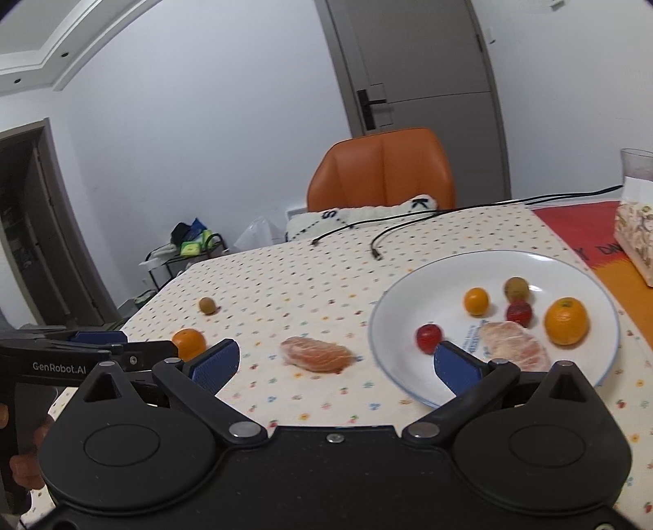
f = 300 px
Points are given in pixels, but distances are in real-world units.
What distance is there between pixel column 525, row 75 and pixel column 156, row 206? Reply in plain English. roughly 2448mm
the depth at pixel column 187, row 389? Reply in plain English. Around 68mm.
Determine the distance from pixel column 299, row 277 to pixel column 356, row 64. Reply in plain English. approx 1495mm
